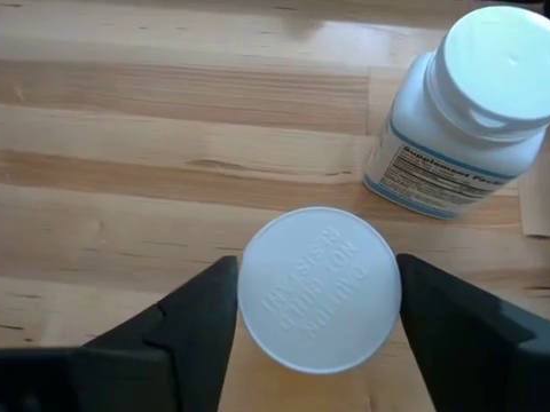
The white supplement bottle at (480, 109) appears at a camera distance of 9.7cm.
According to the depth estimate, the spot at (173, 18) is 21.4cm from the camera.
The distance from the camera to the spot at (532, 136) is 10.6cm.
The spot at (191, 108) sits 19.4cm from the camera.
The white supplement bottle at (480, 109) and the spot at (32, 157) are 19.9cm apart.
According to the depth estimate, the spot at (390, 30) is 20.5cm from the camera.
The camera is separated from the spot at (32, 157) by 18.9cm.
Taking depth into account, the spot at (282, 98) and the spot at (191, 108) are 4.7cm apart.
